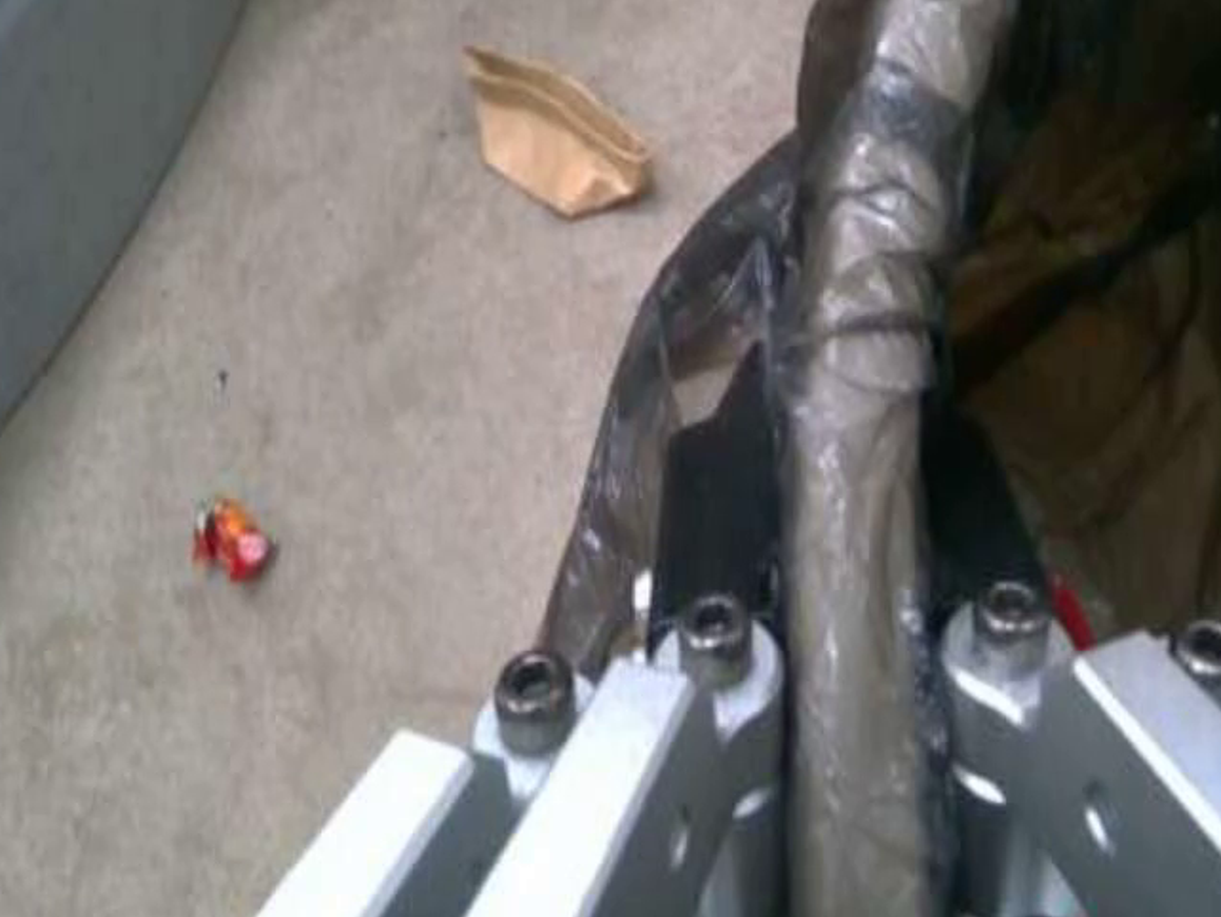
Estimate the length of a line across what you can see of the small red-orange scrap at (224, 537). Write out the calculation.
True size ≈ 5.8 cm
Edge pixels: (196, 523), (269, 559)
Size in the image = √((269 - 196)² + (559 - 523)²) = 81 px
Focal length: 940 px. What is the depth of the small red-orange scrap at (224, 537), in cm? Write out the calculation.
Depth = focal length × true size / size in the image = 940 × 5.8 / 81 = 67.3 cm
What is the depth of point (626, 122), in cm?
85.2
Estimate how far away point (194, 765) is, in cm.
58.0
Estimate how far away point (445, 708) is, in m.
0.587
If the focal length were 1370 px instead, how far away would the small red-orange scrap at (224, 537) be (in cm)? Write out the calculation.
Depth = focal length × true size / size in the image = 1370 × 5.8 / 81 = 98.1 cm
